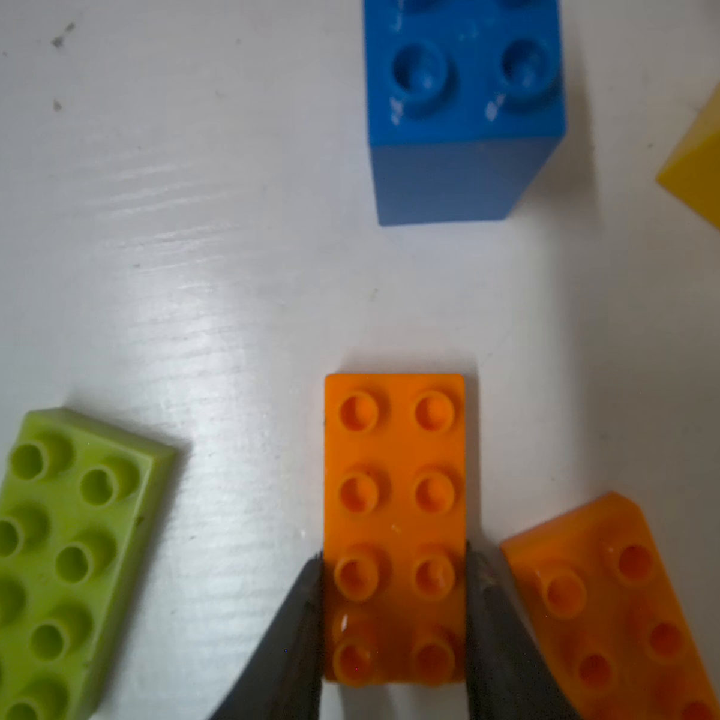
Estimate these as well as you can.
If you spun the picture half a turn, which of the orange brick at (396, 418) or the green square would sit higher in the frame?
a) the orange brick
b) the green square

b)

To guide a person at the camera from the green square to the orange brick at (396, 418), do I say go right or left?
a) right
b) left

a)

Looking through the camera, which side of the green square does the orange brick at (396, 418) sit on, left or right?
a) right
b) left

a)

